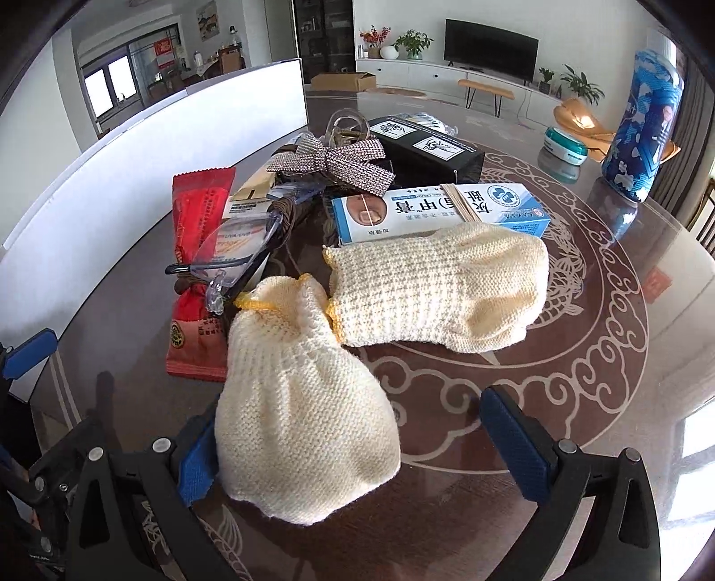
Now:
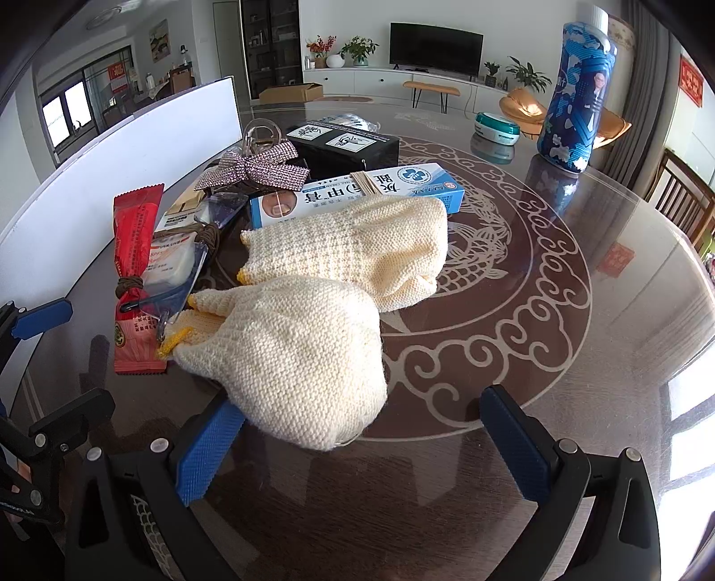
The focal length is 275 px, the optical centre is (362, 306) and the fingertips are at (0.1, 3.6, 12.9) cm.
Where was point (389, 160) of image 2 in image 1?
[473, 172]
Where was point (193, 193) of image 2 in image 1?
[263, 178]
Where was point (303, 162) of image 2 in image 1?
[389, 164]
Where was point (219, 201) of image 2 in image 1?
[293, 189]
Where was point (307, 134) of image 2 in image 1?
[391, 132]
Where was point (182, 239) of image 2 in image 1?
[252, 230]
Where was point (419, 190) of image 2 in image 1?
[511, 214]
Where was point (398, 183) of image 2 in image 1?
[489, 203]
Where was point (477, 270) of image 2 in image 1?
[558, 304]
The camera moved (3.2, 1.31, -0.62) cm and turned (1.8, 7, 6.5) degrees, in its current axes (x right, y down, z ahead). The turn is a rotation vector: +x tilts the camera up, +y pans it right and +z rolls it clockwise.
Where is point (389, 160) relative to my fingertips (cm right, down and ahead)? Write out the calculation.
Same point in image 1: (473, 172)
Lens distortion: too large to triangulate
Depth ≈ 20.9 cm
Right of the camera ≈ 2.3 cm
Down from the camera ≈ -12.4 cm
Offset = (right, down, depth) - fingertips = (2.3, -12.4, 20.9) - (0.1, 3.6, 12.9) = (2.2, -16.0, 8.0) cm
Between the fingers? no
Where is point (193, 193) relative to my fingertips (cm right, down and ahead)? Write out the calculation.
Same point in image 1: (263, 178)
Lens distortion: too large to triangulate
Depth ≈ 17.9 cm
Right of the camera ≈ -13.7 cm
Down from the camera ≈ -9.2 cm
Offset = (right, down, depth) - fingertips = (-13.7, -9.2, 17.9) - (0.1, 3.6, 12.9) = (-13.8, -12.8, 5.0) cm
Between the fingers? no
